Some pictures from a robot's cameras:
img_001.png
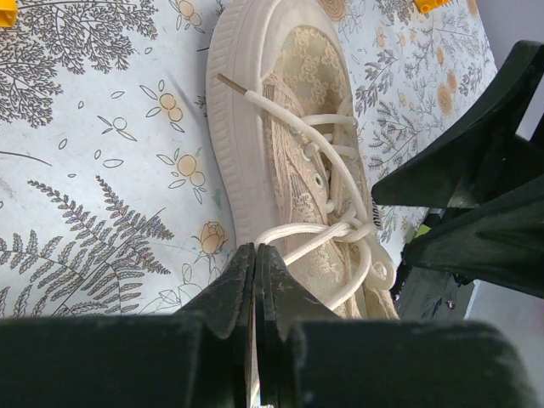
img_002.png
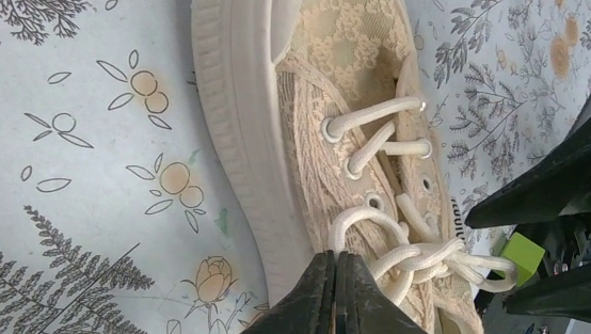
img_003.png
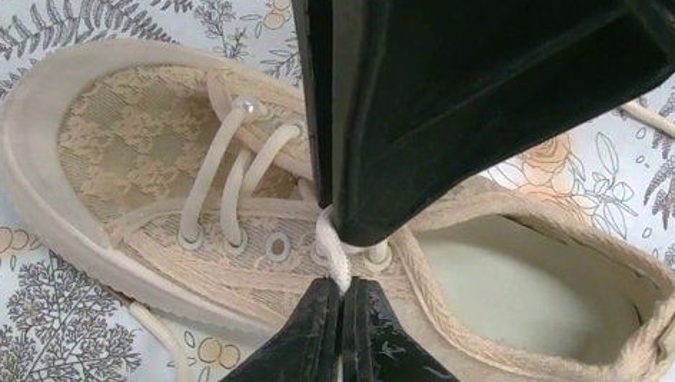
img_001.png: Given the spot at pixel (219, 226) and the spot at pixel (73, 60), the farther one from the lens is the spot at pixel (219, 226).
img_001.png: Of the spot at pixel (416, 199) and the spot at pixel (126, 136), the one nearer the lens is the spot at pixel (126, 136).
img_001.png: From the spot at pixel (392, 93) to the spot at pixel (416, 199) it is 18 centimetres.
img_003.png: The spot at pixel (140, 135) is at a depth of 22 centimetres.
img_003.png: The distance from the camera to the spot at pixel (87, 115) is 22 centimetres.
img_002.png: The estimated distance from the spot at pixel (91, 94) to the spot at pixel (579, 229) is 40 centimetres.
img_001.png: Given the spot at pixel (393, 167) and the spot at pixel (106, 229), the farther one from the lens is the spot at pixel (393, 167).
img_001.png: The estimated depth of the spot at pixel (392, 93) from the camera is 37 centimetres.
